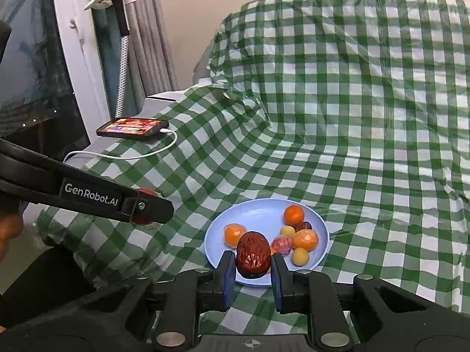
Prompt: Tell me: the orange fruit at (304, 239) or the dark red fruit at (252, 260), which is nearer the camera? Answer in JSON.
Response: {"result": "dark red fruit"}

